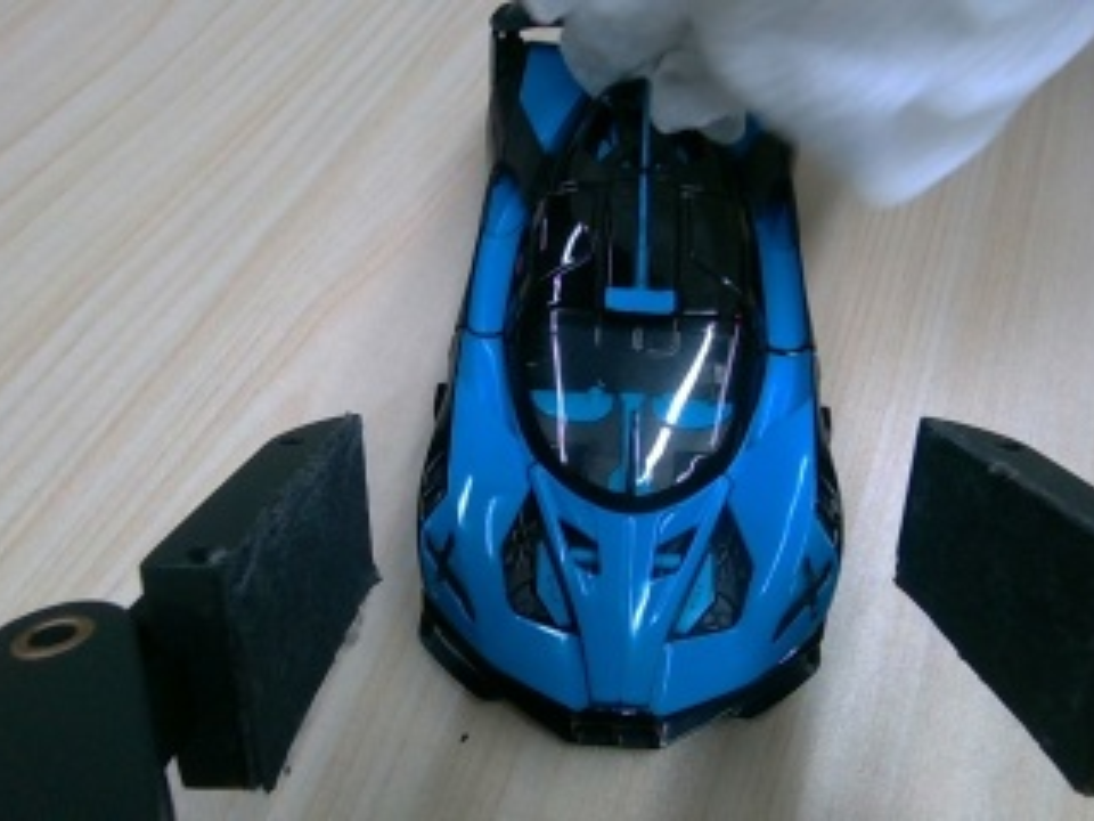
the blue toy car width (real) (m): 0.064
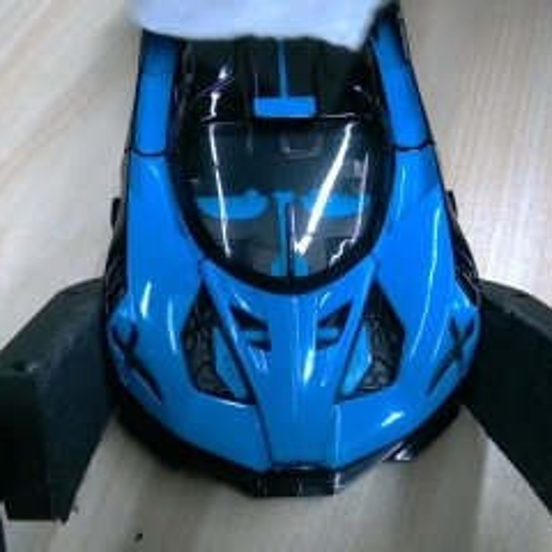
the glossy blue toy car width (real) (m): 0.059
